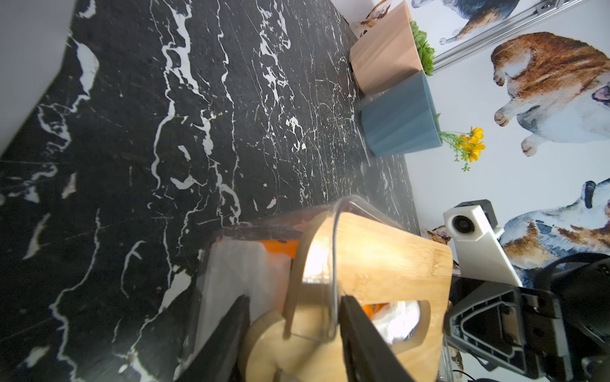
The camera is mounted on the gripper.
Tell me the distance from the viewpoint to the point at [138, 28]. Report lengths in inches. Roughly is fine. roughly 6 inches
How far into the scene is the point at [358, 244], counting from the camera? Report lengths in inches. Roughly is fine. roughly 4 inches
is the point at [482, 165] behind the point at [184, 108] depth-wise yes
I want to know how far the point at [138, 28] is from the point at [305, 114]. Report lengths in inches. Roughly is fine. roughly 7 inches
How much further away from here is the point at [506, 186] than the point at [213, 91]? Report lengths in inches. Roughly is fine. roughly 16 inches
